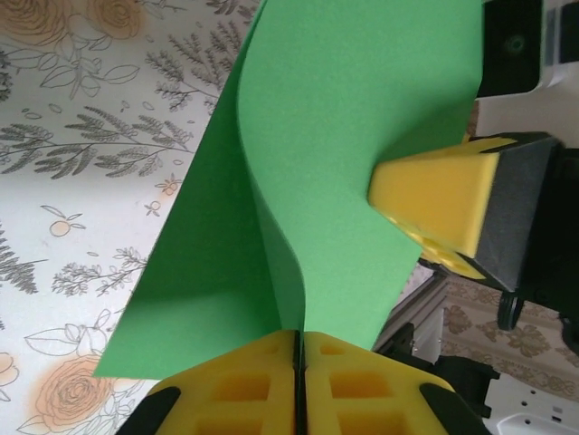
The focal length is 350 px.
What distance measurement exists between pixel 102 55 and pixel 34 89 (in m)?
0.038

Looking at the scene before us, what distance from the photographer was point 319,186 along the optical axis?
10.7cm

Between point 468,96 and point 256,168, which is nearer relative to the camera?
point 256,168

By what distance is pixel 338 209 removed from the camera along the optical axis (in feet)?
0.390

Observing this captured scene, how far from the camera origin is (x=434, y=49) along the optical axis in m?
0.126

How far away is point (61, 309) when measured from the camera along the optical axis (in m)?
0.180

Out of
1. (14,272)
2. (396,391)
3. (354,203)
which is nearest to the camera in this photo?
(396,391)

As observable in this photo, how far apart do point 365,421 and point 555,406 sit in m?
0.459

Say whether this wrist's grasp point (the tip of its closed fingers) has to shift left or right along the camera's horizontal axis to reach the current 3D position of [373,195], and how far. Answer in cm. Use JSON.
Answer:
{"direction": "right", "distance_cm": 2.6}

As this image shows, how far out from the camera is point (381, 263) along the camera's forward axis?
137mm

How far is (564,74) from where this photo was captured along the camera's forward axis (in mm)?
143

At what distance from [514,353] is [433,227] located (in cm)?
72.5

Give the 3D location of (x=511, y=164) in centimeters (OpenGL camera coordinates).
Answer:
(7.4, 1.8, -11.8)

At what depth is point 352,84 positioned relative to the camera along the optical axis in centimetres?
10.6

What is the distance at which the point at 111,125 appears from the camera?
188mm

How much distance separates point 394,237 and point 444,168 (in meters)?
0.034

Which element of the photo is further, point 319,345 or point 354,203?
point 354,203

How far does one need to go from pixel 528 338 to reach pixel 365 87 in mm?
736

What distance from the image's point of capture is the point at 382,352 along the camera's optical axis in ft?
1.713

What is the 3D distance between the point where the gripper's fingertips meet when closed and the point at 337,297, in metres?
0.041

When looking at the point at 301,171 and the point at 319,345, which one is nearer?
the point at 319,345

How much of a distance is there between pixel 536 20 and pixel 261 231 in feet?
0.470

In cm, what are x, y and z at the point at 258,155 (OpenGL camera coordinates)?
(-0.9, 1.6, -9.1)

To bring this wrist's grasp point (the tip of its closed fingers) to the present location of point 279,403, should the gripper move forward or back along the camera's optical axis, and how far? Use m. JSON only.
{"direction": "back", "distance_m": 0.036}

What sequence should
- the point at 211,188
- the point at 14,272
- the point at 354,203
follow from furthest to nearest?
the point at 14,272, the point at 354,203, the point at 211,188

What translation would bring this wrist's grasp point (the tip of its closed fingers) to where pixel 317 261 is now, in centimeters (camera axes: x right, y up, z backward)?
(0.7, 2.0, -2.7)

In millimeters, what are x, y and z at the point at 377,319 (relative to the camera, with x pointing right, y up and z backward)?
(36, -43, -148)
